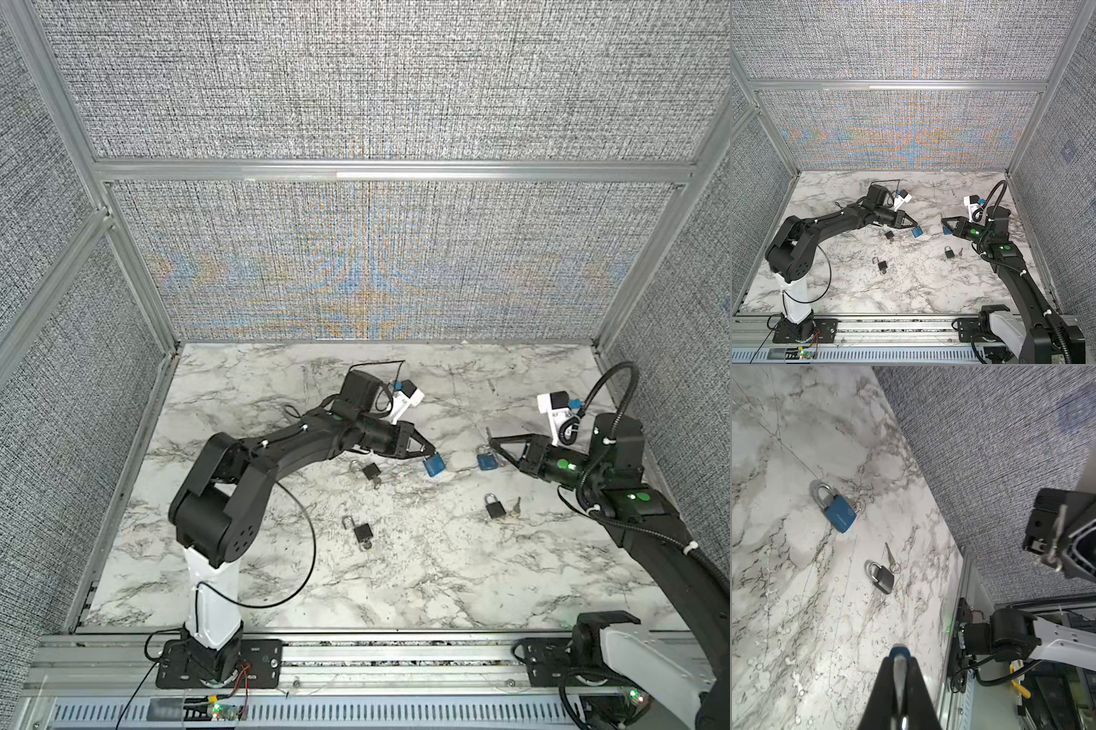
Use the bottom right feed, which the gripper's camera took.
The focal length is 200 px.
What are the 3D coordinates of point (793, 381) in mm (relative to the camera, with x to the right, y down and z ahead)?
(-162, -208, 265)

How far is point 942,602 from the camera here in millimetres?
463

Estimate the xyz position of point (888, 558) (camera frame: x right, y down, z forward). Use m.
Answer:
(-0.043, 0.017, 0.341)

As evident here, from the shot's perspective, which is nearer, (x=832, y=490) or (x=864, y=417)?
(x=832, y=490)

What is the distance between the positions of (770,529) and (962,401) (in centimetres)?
51.5

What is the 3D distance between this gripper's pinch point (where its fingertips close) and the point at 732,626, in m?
0.149

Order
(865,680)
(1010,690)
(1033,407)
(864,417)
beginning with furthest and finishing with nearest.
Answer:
(1010,690) → (1033,407) → (864,417) → (865,680)

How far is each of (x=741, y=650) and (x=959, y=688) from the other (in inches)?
15.22

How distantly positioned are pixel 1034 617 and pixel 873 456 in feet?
1.405

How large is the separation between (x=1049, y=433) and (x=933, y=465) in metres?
0.273

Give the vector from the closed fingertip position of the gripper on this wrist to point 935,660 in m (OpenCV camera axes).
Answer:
(0.047, 0.144, 0.288)

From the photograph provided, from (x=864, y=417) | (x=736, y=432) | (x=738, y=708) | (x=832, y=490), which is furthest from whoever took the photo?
(x=864, y=417)

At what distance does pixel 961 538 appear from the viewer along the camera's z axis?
0.703 m

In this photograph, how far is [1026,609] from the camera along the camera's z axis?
2.457ft

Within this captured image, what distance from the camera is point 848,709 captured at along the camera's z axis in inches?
8.46

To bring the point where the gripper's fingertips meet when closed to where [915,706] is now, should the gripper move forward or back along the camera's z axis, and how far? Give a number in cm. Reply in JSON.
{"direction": "back", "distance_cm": 2.9}

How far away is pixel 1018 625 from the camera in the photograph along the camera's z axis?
408 mm

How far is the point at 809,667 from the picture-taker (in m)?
0.192

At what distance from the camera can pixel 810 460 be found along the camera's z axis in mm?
257

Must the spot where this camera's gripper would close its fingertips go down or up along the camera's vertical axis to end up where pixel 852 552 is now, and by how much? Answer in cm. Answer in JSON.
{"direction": "up", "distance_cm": 4.6}

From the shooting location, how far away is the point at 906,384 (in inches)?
20.51

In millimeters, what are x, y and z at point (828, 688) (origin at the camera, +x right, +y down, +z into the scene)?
(-90, 137, 202)

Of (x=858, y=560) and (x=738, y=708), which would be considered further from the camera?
(x=858, y=560)

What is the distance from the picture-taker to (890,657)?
8.7 cm

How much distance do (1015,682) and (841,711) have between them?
2.364 feet

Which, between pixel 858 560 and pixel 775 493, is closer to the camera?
pixel 775 493

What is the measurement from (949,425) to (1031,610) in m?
0.625
